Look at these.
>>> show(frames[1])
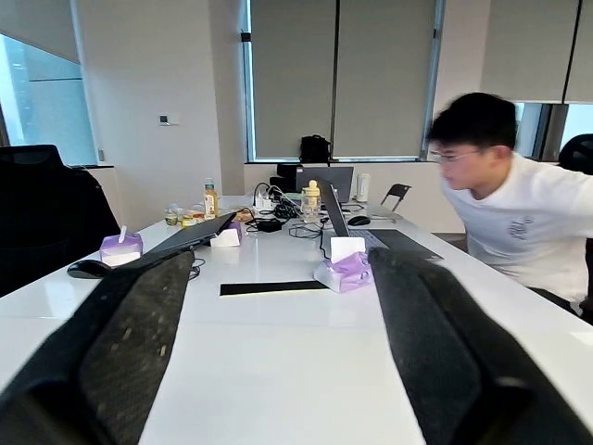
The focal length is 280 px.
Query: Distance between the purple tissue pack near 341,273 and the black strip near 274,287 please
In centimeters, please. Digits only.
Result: 15.3
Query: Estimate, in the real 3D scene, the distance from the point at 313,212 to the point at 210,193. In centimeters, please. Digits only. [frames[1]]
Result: 46.6
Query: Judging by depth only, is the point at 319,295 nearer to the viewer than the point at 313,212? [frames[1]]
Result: Yes
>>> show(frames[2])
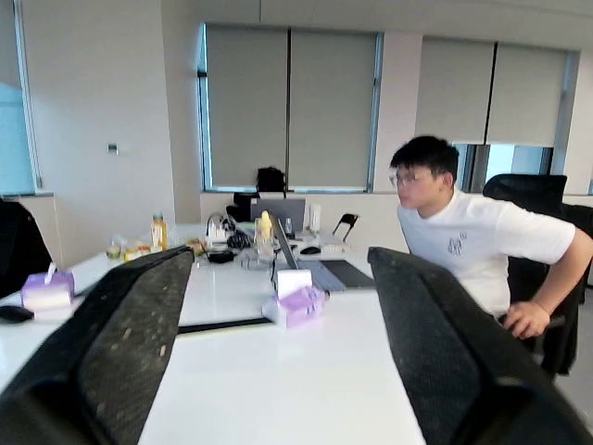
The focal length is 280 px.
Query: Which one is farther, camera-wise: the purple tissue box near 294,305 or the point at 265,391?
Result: purple tissue box near 294,305
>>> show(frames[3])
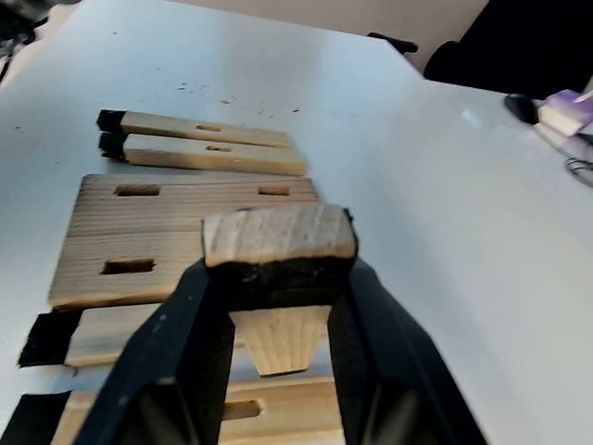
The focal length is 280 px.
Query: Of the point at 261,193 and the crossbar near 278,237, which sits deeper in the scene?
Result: point at 261,193
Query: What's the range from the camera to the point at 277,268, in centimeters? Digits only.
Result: 6.9
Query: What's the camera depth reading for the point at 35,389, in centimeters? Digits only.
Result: 17.5
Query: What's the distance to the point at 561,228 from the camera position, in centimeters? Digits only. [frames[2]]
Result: 75.6
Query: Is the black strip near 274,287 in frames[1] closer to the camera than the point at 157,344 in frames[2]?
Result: No
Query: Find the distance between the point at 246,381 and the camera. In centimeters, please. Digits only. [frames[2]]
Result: 44.6
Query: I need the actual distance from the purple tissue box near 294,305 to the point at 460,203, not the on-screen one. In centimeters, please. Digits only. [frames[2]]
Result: 64.3
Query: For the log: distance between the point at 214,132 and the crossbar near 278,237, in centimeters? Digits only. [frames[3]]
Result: 32.1
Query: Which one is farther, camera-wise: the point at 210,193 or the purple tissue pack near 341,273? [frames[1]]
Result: point at 210,193
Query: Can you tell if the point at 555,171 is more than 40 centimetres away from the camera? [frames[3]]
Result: Yes
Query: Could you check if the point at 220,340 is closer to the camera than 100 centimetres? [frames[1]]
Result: Yes
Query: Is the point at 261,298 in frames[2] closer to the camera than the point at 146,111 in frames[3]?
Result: No
